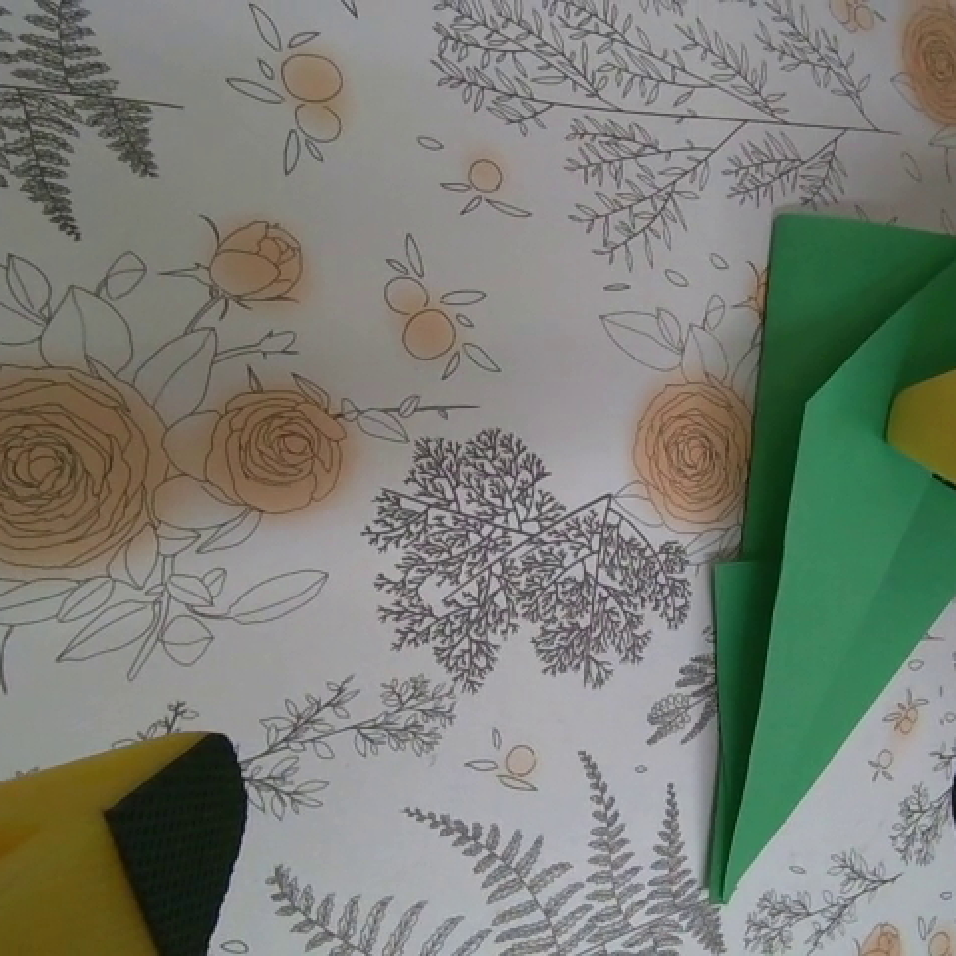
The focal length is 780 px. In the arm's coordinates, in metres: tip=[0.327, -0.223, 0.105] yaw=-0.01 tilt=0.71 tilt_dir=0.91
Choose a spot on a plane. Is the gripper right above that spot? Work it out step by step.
Plane: pixel (845, 578)
Where the gripper would land: (409, 670)
Error right in the picture: about 0.112 m
Error up in the picture: about 0.017 m
Picture right, in the arm's axes = (cos(yaw), sin(yaw)) = (cos(-0.01), sin(-0.01)) = (1.000, -0.010)
Picture up, in the arm's axes = (-sin(yaw), cos(yaw)) = (0.010, 1.000)
Move = error right * picture right + error up * picture up = 0.112 * (1.000, -0.010) + 0.017 * (0.010, 1.000) = (0.112, 0.016) m
New position = tip + move = (0.327, -0.223) + (0.112, 0.016) = (0.439, -0.207) m
Length of the move = sqrt(0.112^2 + 0.016^2) = 0.113 m
Lined up (within 0.02 m)? 0.113 >= 0.02, so no
